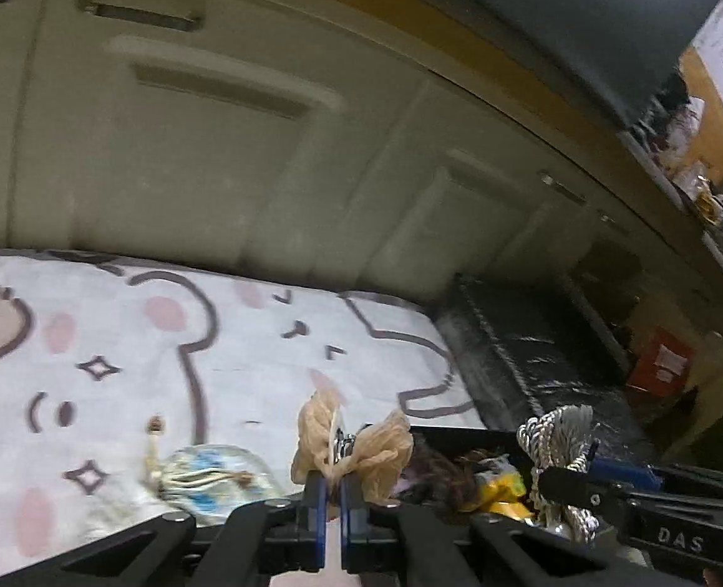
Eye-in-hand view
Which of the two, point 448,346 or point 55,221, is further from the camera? Point 448,346 is more distant.
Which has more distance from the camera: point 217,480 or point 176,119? Point 176,119, by depth.
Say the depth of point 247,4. It's roughly 32cm from the lens.
